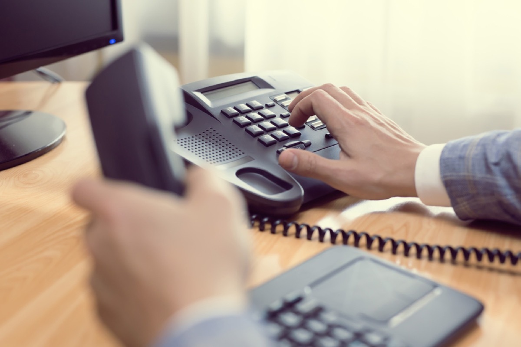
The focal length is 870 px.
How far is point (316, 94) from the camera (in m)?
1.018
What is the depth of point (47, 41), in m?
1.104
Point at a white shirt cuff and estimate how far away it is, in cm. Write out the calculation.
Position in the image: (430, 177)
Edge pixels: (427, 146), (433, 205)
Size in pixels = sqrt((433 - 427)^2 + (205 - 146)^2) = 59 px
Physical size ≈ 6.5 cm
Distance = focal length * physical size / size in pixels = 870 * 6.5 / 59 = 95.8 cm
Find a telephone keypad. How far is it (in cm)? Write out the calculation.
Position in the image: (271, 123)
Edge pixels: (221, 109), (330, 138)
Size in pixels = sqrt((330 - 221)^2 + (138 - 109)^2) = 113 px
Physical size ≈ 13.2 cm
Distance = focal length * physical size / size in pixels = 870 * 13.2 / 113 = 101.6 cm
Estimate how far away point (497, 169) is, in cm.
90.2
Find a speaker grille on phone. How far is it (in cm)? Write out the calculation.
Position in the image: (211, 146)
Edge pixels: (177, 139), (244, 154)
Size in pixels = sqrt((244 - 177)^2 + (154 - 139)^2) = 69 px
Physical size ≈ 7.7 cm
Distance = focal length * physical size / size in pixels = 870 * 7.7 / 69 = 97.1 cm
